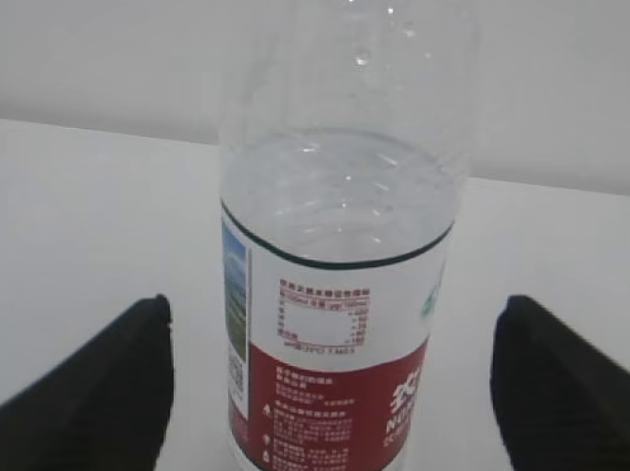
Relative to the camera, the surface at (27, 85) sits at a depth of forty-three centimetres.
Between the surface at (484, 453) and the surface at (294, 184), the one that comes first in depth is the surface at (294, 184).
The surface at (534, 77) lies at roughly thirty-eight centimetres from the camera.
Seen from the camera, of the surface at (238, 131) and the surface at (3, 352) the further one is the surface at (238, 131).
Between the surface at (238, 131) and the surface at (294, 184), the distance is thirty centimetres.
